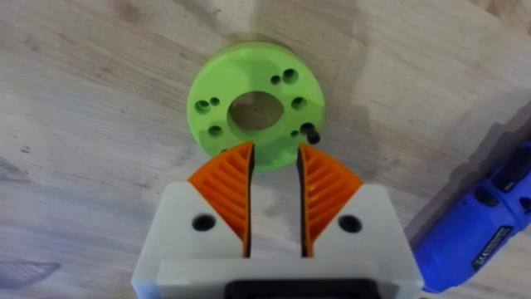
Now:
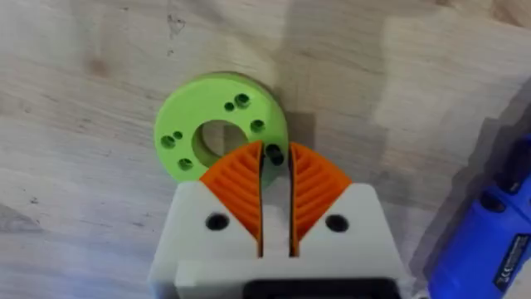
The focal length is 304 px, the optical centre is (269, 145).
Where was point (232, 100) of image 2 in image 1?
[280, 74]
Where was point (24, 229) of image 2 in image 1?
[9, 179]
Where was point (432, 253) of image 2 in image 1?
[416, 235]
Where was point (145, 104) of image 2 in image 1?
[177, 62]
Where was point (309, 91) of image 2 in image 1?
[349, 75]
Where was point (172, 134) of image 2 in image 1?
[209, 100]
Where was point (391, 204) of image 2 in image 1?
[394, 189]
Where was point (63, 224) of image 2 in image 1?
[57, 178]
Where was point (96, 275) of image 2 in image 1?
[86, 232]
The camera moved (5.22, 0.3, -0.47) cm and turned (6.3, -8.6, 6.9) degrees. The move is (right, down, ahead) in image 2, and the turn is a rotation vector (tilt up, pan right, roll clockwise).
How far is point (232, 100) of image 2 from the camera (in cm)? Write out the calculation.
In image 1: (280, 74)
Lens distortion: small
With the camera's turn undone = (280, 74) rotated by (-6.3, 8.6, -6.9) degrees = (319, 104)
Shift in x = 319 − 232 = 87 px
Pixels from centre = 319 − 269 = 50 px
Depth = (focal length × move right − pixels from centre × move ahead) / shift = (304 × 5.22 − 50 × (-0.47)) / 87 = (1586.88 − (-23.5)) / 87 = 1610.38 / 87 = 18.5 cm
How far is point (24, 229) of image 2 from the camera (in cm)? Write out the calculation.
In image 1: (9, 179)
Lens distortion: small
With the camera's turn undone = (9, 179) rotated by (-6.3, 8.6, -6.9) degrees = (82, 234)
Shift in x = 82 − 24 = 58 px
Pixels from centre = 82 − 269 = -187 px
Depth = (focal length × move right − pixels from centre × move ahead) / shift = (304 × 5.22 − (-187) × (-0.47)) / 58 = (1586.88 − 87.89) / 58 = 1498.99 / 58 = 25.8 cm
